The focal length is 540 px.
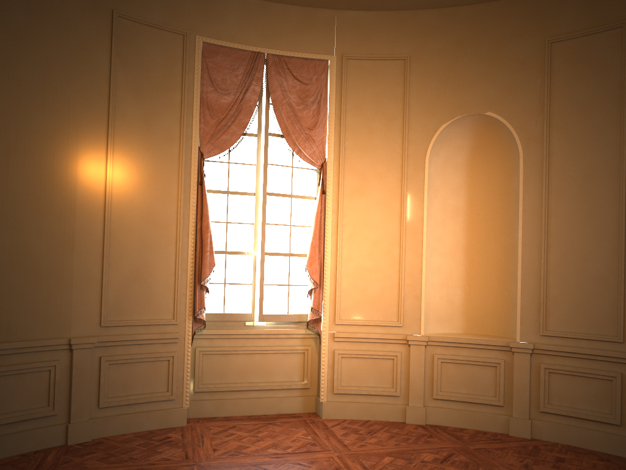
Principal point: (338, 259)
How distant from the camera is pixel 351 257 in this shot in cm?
564

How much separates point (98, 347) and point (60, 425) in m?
0.69

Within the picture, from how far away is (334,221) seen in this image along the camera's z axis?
5638mm

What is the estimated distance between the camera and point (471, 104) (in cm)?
548

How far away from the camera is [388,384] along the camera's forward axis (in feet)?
18.3

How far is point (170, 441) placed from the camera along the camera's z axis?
185 inches

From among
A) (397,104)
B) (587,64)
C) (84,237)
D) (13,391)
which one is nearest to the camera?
(13,391)

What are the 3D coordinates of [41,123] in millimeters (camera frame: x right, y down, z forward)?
(-2413, -1106, 4408)

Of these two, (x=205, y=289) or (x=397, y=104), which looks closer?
(x=205, y=289)

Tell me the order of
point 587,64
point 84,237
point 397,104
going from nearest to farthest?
1. point 84,237
2. point 587,64
3. point 397,104

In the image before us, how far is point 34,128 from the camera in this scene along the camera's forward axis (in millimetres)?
4369

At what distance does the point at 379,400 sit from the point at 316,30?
3.90 m

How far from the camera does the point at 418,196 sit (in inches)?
220

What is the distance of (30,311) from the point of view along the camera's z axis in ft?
14.3

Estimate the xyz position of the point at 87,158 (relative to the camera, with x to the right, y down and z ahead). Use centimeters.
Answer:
(-217, -87, 468)

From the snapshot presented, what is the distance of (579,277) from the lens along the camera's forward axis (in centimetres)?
494

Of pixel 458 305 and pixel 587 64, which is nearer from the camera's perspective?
pixel 587 64

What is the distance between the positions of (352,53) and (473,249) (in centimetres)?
244

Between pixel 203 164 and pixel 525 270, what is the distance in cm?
328

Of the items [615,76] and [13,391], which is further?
[615,76]

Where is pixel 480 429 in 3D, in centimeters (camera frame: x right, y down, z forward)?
(139, 166, 531)

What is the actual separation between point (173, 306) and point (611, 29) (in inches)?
186

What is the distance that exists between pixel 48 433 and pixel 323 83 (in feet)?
13.6
